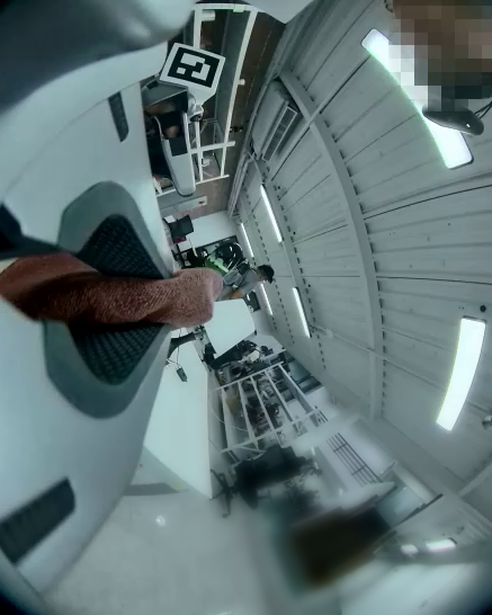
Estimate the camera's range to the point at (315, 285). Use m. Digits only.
3.26

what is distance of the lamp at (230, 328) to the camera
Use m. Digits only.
0.61

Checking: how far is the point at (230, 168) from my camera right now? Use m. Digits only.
3.60

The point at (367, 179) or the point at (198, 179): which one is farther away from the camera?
point at (198, 179)

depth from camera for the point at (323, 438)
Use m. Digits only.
2.47

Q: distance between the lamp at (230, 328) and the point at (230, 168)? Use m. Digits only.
4.70

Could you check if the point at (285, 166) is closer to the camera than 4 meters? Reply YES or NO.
YES.

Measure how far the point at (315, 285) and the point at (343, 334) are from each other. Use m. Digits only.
1.09

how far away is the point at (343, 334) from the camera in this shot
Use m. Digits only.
2.86

